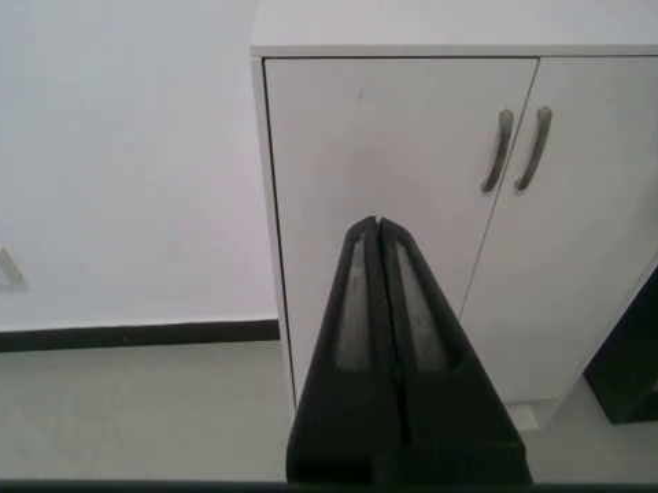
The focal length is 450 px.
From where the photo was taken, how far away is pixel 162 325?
1.072 meters

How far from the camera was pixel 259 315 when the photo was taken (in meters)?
1.081

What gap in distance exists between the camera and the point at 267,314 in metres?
1.071

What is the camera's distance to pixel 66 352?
1100 millimetres

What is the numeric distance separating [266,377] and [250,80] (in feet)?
2.201

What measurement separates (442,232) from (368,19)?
0.256 metres

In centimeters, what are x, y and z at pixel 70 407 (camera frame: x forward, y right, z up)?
(101.0, -57.7, -36.0)

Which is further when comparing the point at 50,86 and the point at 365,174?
the point at 50,86

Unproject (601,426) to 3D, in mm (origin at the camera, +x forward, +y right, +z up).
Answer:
(1002, 622, -412)

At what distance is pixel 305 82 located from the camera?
1.359ft

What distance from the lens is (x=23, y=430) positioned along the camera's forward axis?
0.975 m

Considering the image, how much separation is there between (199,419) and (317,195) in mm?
712

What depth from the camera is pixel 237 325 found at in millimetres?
1086

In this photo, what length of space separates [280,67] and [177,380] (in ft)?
2.828

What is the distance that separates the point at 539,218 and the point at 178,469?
835 mm

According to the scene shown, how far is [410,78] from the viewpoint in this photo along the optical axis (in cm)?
42.2

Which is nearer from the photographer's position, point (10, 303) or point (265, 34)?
point (265, 34)

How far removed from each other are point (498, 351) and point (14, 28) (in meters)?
0.886

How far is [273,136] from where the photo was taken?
446mm

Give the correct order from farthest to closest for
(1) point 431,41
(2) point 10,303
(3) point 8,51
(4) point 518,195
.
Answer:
(2) point 10,303 → (3) point 8,51 → (4) point 518,195 → (1) point 431,41

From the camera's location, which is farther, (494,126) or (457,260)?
(457,260)

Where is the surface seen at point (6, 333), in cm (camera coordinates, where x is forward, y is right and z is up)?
(105.9, -75.2, -20.3)

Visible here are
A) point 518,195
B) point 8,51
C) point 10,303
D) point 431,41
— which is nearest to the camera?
point 431,41
